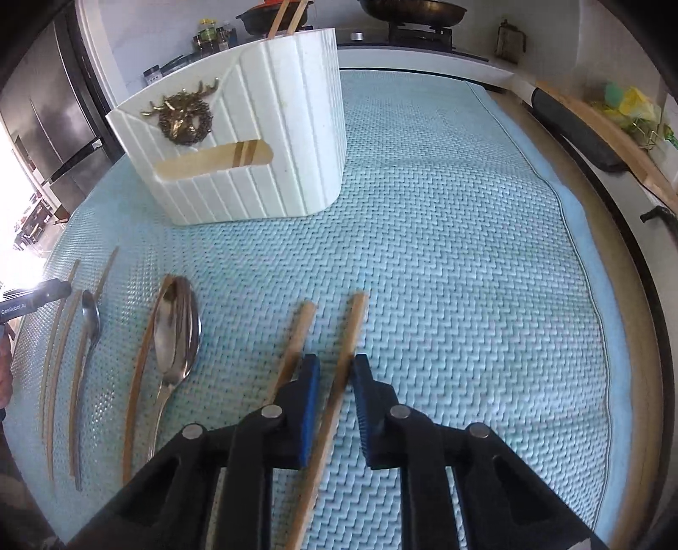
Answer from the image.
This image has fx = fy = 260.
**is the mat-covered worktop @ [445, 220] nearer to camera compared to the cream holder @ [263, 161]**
No.

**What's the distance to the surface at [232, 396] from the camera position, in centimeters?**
Approx. 12.2 centimeters.

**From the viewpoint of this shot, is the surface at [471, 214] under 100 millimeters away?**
No.

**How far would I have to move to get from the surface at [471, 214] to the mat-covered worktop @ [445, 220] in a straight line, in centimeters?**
Approx. 2.4 centimeters.

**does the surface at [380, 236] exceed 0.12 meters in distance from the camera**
Yes.

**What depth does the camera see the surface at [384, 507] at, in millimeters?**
Approx. 88 millimeters.

